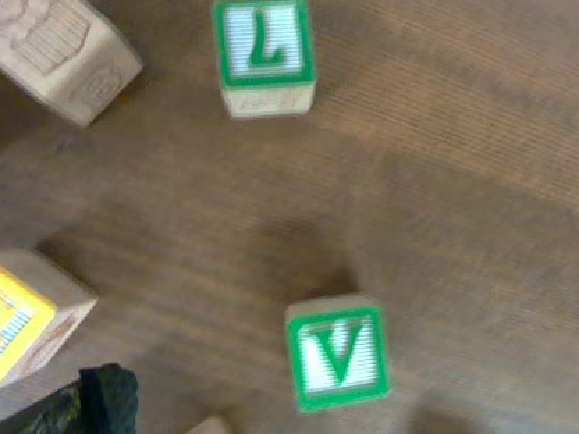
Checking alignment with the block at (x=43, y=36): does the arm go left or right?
Confirmed: left.
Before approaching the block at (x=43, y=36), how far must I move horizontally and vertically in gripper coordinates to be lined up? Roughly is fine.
Move the gripper 9 cm left and 6 cm up.
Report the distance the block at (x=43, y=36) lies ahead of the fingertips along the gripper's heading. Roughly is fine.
About 8 cm.
